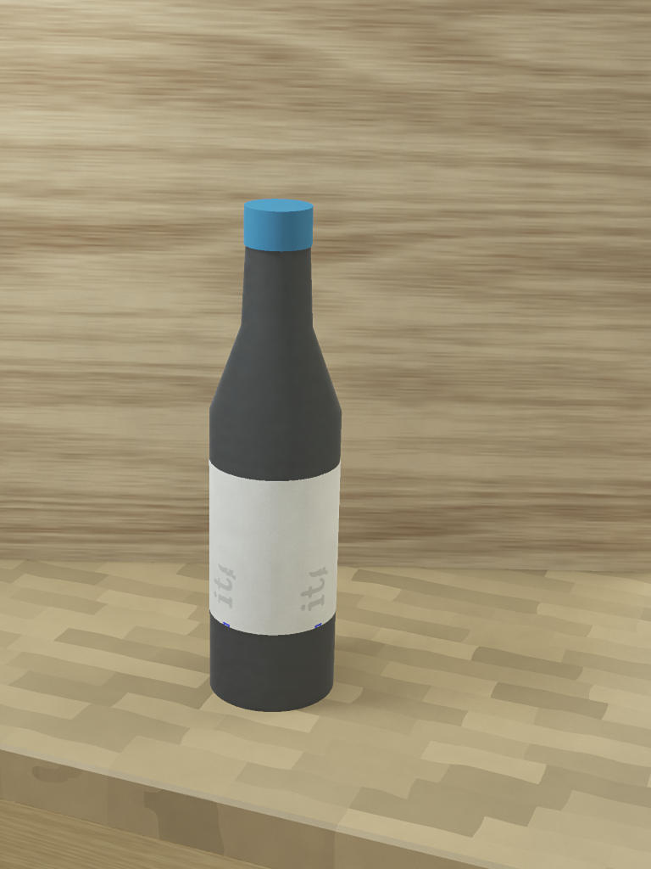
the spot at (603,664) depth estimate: 72 cm
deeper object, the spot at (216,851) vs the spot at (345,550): The spot at (345,550)
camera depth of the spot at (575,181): 75 cm
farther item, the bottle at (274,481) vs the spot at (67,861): The spot at (67,861)
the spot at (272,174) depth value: 75 cm
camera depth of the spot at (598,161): 75 cm
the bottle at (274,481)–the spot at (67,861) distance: 131 cm
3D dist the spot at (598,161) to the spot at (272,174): 17 cm
